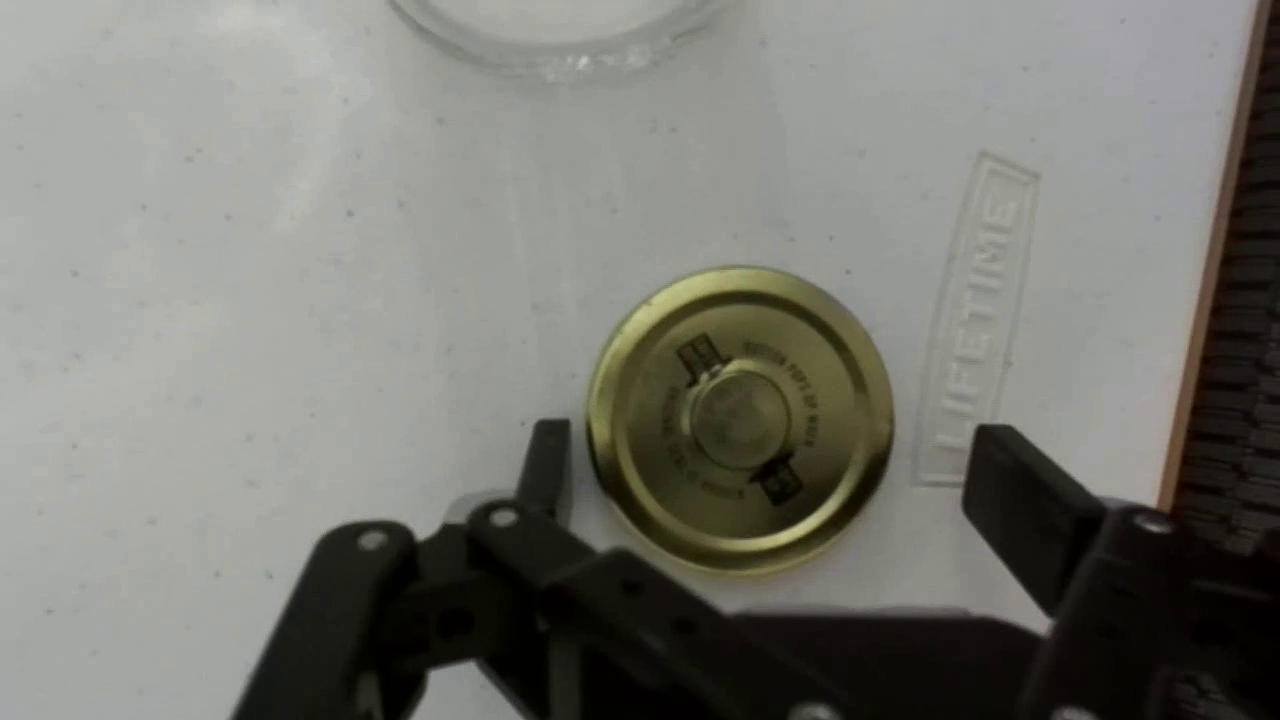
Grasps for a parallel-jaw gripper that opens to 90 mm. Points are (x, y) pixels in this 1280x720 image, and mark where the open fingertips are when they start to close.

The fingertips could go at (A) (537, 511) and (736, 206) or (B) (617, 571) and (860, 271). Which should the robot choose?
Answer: B

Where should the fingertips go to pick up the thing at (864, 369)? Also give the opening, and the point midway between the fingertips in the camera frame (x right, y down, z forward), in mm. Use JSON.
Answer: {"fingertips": [[671, 611], [806, 230]], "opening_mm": 90, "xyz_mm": [22, 12, 162]}

